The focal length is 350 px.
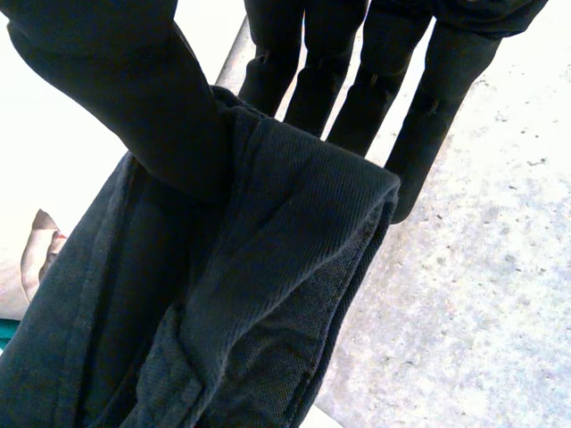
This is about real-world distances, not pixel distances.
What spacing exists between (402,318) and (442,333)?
69mm

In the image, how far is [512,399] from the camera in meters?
0.538

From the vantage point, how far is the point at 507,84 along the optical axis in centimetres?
61.9

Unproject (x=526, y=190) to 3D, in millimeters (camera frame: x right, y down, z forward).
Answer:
(404, -34, 576)

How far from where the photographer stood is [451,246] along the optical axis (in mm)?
615

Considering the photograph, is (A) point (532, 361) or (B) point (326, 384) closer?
(A) point (532, 361)

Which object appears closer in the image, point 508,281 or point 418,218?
point 508,281

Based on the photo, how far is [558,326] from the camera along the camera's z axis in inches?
20.66

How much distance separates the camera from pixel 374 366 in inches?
25.22

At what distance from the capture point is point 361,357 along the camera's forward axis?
65.4cm

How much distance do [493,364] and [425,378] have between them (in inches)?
4.36

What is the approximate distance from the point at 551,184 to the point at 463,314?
254 millimetres

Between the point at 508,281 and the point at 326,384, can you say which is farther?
the point at 326,384

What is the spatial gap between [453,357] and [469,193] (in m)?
0.280

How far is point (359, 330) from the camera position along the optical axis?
2.178 feet

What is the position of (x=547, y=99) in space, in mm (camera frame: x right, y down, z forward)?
(446, -188, 586)

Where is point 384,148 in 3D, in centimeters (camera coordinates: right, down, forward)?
(21.3, -13.0, 72.8)

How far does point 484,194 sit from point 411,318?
0.824ft

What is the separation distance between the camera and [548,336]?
0.529 meters

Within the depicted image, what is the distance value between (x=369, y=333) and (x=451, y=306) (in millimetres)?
153

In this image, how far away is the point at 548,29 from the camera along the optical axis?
0.604 meters
